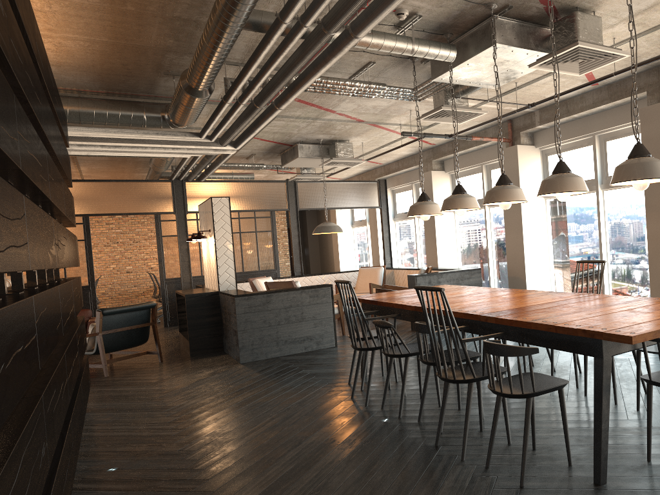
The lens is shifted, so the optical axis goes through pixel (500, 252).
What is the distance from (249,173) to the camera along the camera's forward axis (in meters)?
11.0

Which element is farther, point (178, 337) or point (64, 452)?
point (178, 337)

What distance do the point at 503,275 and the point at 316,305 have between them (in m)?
3.62

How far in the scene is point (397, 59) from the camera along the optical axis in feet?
17.2

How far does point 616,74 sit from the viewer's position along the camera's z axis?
5.10 meters

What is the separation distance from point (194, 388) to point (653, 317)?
15.3ft

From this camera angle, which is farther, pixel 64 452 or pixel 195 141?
pixel 195 141

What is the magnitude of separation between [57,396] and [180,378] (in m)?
3.71

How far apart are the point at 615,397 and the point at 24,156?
3.62 metres

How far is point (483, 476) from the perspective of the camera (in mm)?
2923

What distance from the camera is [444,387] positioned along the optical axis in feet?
11.3

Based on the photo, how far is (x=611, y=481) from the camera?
2.77 meters

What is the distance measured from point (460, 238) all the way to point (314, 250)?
848 centimetres

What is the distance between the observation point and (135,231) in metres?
13.2

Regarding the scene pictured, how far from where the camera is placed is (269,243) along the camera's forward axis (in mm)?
11570

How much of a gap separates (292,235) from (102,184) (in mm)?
3199

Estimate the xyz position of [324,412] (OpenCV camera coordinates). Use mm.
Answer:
(-1396, 1271, 4278)

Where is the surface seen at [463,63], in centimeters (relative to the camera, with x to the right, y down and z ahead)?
(-33, -169, 478)

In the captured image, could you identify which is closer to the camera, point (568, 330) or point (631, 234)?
point (568, 330)

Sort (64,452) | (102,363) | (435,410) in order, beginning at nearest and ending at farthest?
(64,452), (435,410), (102,363)

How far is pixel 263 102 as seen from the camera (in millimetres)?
4996

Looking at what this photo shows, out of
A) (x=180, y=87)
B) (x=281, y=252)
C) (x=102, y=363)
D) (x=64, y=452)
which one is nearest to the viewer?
(x=64, y=452)

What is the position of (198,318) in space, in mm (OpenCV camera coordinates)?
(-4035, 882, 7187)
